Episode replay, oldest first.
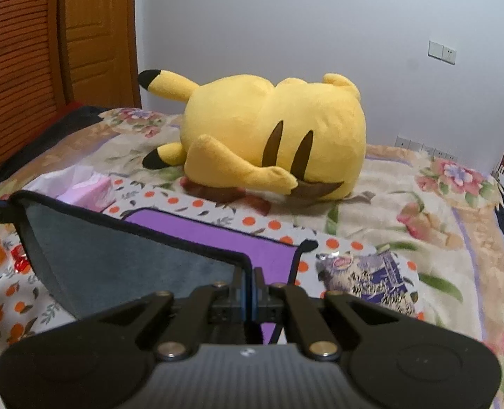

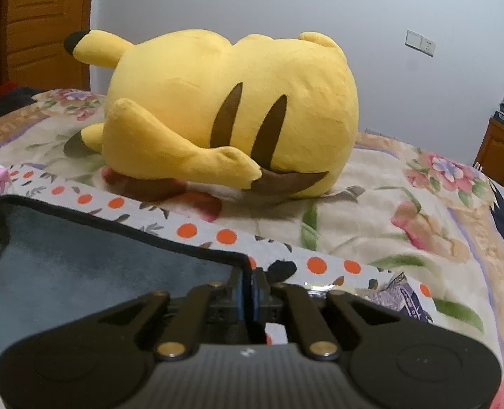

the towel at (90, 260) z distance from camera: 0.175 metres
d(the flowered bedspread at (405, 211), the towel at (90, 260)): 0.452 metres
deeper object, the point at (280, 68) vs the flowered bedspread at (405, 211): The flowered bedspread at (405, 211)
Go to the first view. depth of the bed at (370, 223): 0.457 metres
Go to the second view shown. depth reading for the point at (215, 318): 0.089 metres
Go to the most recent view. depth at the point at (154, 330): 0.068 metres
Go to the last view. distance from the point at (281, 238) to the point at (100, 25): 1.867 metres
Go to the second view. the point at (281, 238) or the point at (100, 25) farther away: The point at (100, 25)
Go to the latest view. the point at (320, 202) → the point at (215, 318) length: 0.314 metres
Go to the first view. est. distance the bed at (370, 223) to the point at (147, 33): 1.928 metres
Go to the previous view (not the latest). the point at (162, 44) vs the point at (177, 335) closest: The point at (177, 335)
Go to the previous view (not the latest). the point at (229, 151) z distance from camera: 0.421 metres
